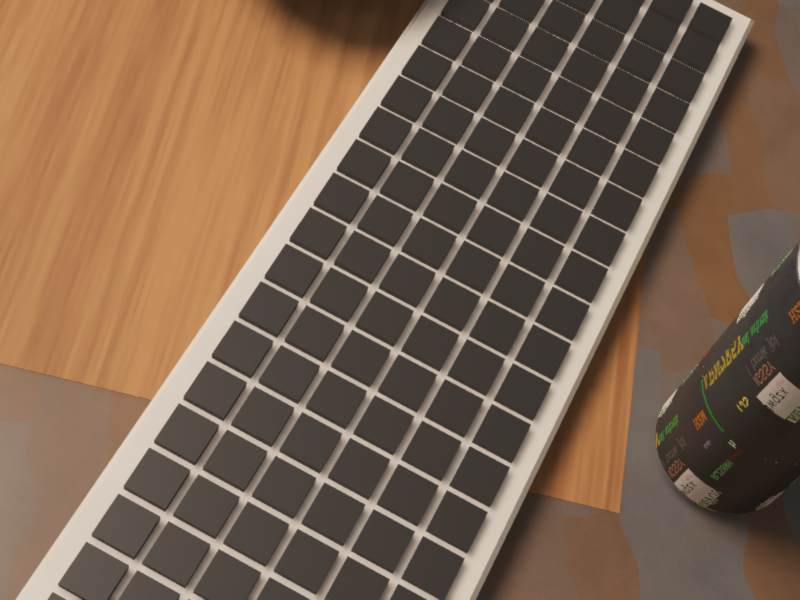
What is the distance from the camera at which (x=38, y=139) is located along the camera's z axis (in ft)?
1.716

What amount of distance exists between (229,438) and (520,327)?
11.7 centimetres

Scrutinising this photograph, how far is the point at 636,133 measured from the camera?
55.4 centimetres

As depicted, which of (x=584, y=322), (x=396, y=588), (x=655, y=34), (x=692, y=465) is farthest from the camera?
(x=655, y=34)

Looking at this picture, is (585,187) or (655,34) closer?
(585,187)

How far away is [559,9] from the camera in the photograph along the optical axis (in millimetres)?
580

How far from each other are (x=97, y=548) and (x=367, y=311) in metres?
0.129

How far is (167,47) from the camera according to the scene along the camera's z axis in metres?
0.555

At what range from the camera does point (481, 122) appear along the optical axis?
54.3 cm

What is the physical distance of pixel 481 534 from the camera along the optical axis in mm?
460

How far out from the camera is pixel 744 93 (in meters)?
0.598

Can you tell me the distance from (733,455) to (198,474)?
181 millimetres

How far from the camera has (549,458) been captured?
0.494 meters

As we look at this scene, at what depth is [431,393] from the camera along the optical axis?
1.585 feet

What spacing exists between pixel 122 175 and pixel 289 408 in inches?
4.84

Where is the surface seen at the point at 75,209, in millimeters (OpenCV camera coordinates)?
(-123, -34, 511)

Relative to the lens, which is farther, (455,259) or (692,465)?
(455,259)

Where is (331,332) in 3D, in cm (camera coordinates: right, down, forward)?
(-2.5, 1.2, 48.5)

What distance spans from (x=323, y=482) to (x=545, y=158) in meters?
0.167

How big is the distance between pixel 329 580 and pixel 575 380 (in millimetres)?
120

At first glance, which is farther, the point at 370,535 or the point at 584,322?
the point at 584,322

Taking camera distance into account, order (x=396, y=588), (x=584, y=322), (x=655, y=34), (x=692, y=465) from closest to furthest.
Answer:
1. (x=396, y=588)
2. (x=692, y=465)
3. (x=584, y=322)
4. (x=655, y=34)

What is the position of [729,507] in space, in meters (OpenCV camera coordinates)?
(0.119, 0.075, 0.486)
